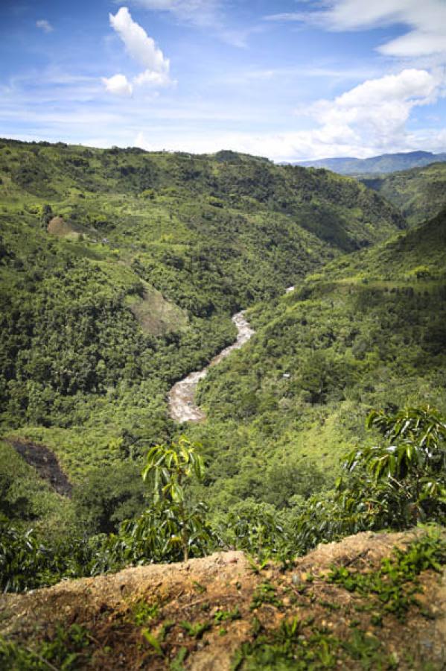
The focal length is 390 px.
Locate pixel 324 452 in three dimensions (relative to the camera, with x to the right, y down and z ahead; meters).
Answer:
(9.00, 10.42, 34.31)

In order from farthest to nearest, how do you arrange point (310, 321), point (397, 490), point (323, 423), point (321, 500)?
point (310, 321), point (323, 423), point (321, 500), point (397, 490)

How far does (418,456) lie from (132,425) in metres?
46.4

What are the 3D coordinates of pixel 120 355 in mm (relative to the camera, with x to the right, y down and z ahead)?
(-16367, 3143, 61500)

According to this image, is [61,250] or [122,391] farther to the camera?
[61,250]

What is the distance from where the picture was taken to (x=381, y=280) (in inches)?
2566

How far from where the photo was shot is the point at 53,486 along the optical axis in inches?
1404

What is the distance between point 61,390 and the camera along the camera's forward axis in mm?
53250

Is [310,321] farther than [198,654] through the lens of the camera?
Yes

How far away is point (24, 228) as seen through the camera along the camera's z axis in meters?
73.9

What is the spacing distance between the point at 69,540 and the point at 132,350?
183 feet

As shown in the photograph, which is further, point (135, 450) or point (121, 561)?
point (135, 450)

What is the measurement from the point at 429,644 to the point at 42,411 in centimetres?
5186

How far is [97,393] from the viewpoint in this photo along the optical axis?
184 feet

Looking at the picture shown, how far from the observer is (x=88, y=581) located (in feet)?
19.9

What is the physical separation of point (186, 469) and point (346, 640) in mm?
2895

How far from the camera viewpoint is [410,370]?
138 feet

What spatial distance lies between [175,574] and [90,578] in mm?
1473

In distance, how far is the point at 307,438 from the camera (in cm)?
3859

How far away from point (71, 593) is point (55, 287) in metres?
63.4

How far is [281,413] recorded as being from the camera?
45469 mm

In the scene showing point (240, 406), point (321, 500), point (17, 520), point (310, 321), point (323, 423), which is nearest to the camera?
point (321, 500)

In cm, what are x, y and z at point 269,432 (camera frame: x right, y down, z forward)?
(515, 1084, 4306)
